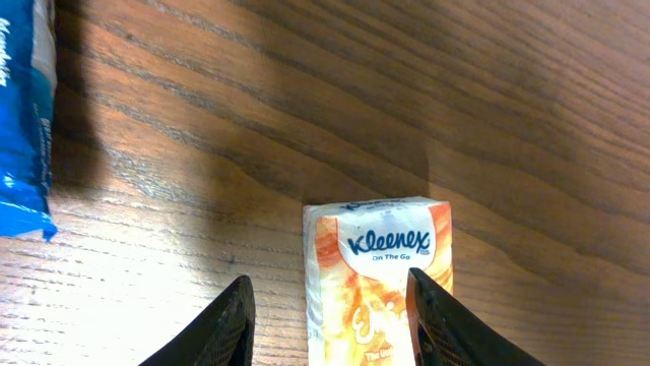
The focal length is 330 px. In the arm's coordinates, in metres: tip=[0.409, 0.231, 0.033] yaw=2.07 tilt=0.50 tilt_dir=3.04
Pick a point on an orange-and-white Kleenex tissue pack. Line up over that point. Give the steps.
Orange-and-white Kleenex tissue pack: at (373, 238)
Where the gripper would land: (301, 276)
Offset right in the picture ≈ 0.022 m
Offset up in the picture ≈ 0.015 m
Picture right, in the arm's axes = (cos(yaw), sin(yaw)) = (cos(2.07), sin(2.07)) = (-0.479, 0.878)
Picture up, in the arm's axes = (-sin(yaw), cos(yaw)) = (-0.878, -0.479)
Move = offset right × picture right + offset up × picture up = 0.022 × (-0.479, 0.878) + 0.015 × (-0.878, -0.479) = (-0.024, 0.012) m
Goal = tip + move = (0.409, 0.231) + (-0.024, 0.012) = (0.385, 0.243) m
Distance to move = √((-0.024)² + 0.012²) = 0.027 m
Lined up before moving (within 0.02 m)? 0.027 ≥ 0.02, so no
